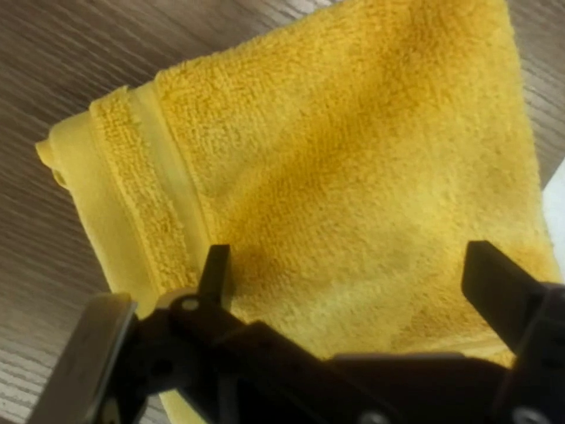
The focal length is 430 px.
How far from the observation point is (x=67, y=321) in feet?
0.612

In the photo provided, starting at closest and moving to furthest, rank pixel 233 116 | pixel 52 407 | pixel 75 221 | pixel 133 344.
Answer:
pixel 52 407
pixel 133 344
pixel 233 116
pixel 75 221

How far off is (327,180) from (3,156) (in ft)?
0.440

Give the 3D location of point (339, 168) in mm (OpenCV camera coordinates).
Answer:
(21, -16, 158)

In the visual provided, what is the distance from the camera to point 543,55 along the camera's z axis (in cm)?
18.4

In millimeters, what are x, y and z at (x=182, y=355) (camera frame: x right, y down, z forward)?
(-24, 35, 104)

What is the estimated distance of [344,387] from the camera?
0.078m

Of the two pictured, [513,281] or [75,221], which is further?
[75,221]

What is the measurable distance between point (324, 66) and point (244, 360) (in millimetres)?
110

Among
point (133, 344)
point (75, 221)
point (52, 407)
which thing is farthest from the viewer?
point (75, 221)

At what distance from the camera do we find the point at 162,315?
0.115m

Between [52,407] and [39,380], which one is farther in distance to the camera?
[39,380]

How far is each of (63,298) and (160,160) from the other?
0.082 meters

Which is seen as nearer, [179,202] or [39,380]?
[179,202]

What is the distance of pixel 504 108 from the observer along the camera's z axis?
162 millimetres

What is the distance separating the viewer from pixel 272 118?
0.515ft

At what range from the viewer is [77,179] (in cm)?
15.7

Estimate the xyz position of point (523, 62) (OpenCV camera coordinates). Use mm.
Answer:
(101, -63, 183)

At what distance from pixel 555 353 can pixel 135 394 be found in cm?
9.3

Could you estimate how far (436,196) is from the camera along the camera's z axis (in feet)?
0.538

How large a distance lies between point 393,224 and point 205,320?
83 mm

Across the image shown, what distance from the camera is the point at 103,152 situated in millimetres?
152

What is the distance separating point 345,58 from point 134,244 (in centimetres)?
10.3
